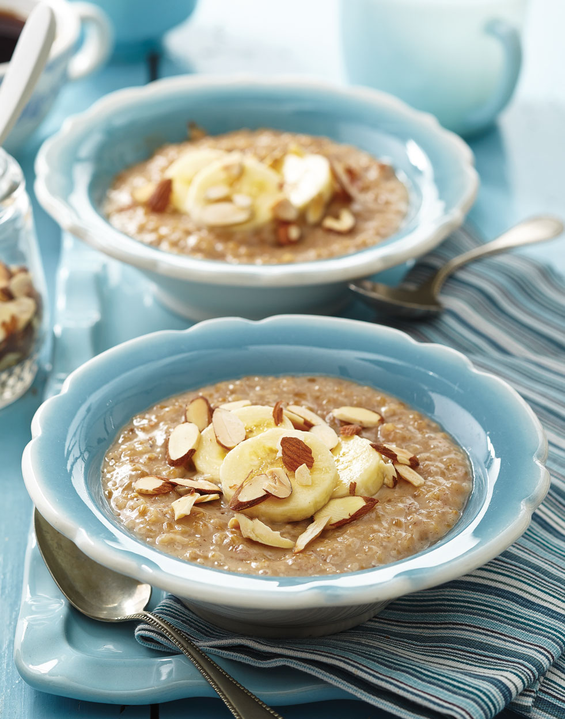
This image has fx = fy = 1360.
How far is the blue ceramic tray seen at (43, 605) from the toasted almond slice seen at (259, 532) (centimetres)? About 7.7 centimetres apart.
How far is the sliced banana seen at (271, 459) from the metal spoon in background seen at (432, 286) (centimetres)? About 19.5 centimetres apart.
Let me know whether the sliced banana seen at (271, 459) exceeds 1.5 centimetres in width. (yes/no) Yes
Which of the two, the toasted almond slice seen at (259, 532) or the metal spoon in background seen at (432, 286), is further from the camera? Farther: the metal spoon in background
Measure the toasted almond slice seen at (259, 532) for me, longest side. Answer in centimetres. 2.1 centimetres or so.
